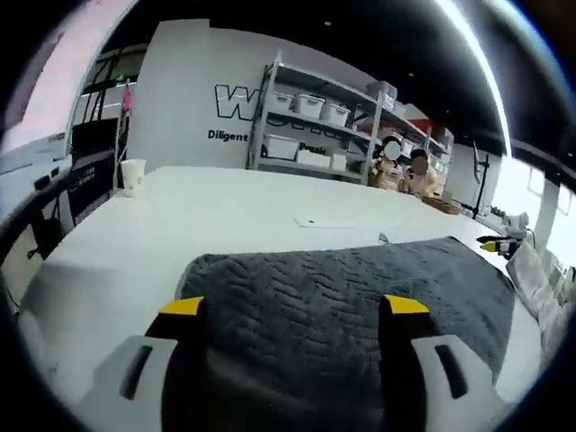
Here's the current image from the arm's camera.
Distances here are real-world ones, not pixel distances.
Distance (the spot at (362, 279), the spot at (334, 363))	0.13 m.
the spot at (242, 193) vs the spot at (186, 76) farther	The spot at (186, 76).
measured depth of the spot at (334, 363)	0.12 m.
